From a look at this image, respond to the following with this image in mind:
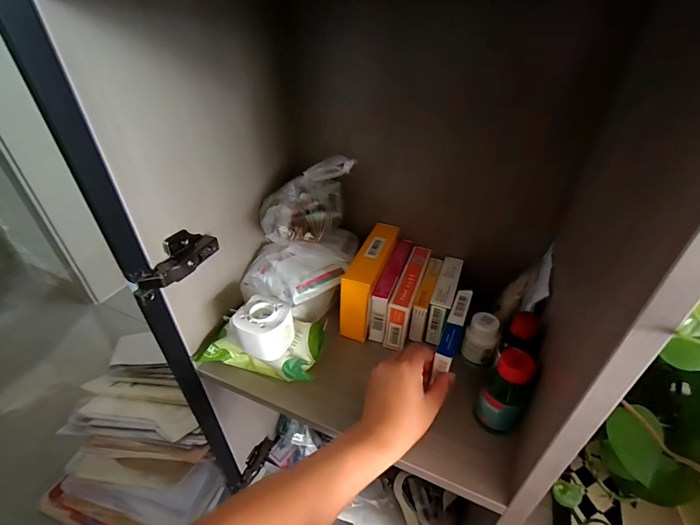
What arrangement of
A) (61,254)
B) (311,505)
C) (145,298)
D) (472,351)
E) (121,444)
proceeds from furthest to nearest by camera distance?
1. (61,254)
2. (121,444)
3. (472,351)
4. (145,298)
5. (311,505)

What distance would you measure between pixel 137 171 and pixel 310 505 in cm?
31.1

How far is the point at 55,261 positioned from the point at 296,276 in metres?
1.00

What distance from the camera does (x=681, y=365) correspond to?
216mm

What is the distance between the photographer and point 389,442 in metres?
0.31

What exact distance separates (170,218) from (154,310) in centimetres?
9.4

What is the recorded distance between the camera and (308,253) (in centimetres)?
45.7

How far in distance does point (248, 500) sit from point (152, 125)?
32.1cm

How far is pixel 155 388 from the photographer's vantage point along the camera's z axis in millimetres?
828

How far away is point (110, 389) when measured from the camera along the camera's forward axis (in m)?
0.82

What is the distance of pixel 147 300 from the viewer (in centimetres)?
33.9

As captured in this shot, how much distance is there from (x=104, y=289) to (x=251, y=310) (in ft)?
3.59

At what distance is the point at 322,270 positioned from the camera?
456 millimetres

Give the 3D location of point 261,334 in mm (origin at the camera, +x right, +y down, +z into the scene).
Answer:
(-92, 75, 364)

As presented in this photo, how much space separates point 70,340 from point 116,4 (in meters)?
0.46

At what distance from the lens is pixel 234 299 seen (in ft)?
1.55

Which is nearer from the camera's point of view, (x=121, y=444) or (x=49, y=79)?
(x=49, y=79)

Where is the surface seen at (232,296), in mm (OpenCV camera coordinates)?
(-157, 45, 467)

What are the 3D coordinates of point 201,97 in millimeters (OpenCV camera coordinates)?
(-147, -163, 346)

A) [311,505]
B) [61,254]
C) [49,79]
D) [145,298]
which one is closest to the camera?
[49,79]

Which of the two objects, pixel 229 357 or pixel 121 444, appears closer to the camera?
pixel 229 357

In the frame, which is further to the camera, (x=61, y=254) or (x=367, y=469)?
(x=61, y=254)

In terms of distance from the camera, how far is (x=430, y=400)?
342 millimetres
